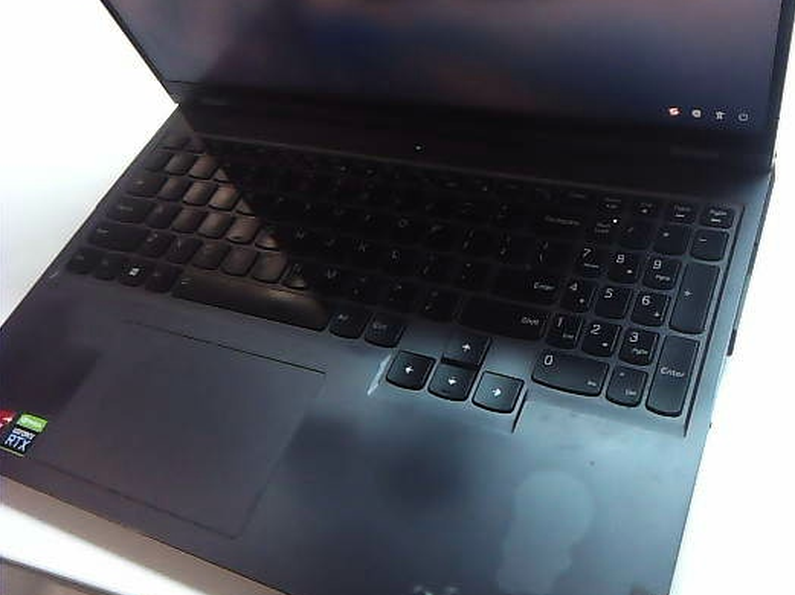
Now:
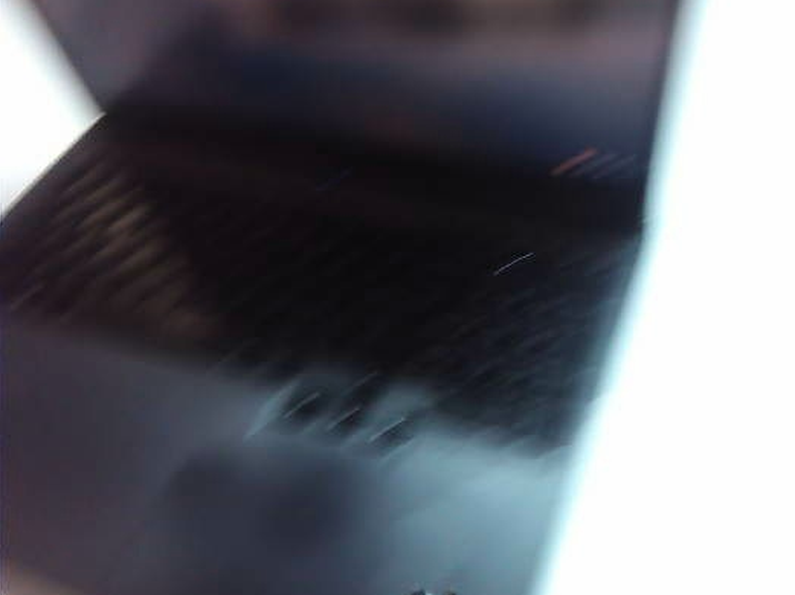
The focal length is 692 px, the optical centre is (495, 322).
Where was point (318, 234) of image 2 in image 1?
[411, 199]
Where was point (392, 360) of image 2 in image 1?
[499, 324]
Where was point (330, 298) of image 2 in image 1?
[429, 263]
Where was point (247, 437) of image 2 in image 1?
[357, 405]
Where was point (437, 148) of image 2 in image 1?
[532, 101]
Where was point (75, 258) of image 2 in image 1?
[173, 236]
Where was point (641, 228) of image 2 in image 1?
[759, 172]
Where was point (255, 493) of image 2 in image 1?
[369, 462]
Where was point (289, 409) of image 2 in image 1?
[396, 376]
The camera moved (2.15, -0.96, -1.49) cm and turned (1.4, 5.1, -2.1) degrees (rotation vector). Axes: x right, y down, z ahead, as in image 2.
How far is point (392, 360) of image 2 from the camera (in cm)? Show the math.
Match in image 1: (499, 324)
Lens distortion: small
Corrected for the turn = (499, 324) rotated by (-1.4, -5.1, 2.1) degrees = (437, 340)
Parallax in x = 437 - 392 = 45 px
Pixels from centre = 437 - 495 = -58 px
Depth = (focal length * move right - pixels from centre * move ahead) / parallax = (692 * 2.15 - (-58) * (-1.49)) / 45 = (1487.8 - 86.42) / 45 = 1401.38 / 45 = 31.1 cm
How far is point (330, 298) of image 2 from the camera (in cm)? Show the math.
Match in image 1: (429, 263)
Lens distortion: small
Corrected for the turn = (429, 263) rotated by (-1.4, -5.1, 2.1) degrees = (368, 276)
Parallax in x = 368 - 330 = 38 px
Pixels from centre = 368 - 495 = -127 px
Depth = (focal length * move right - pixels from centre * move ahead) / parallax = (692 * 2.15 - (-127) * (-1.49)) / 38 = (1487.8 - 189.23) / 38 = 1298.57 / 38 = 34.2 cm
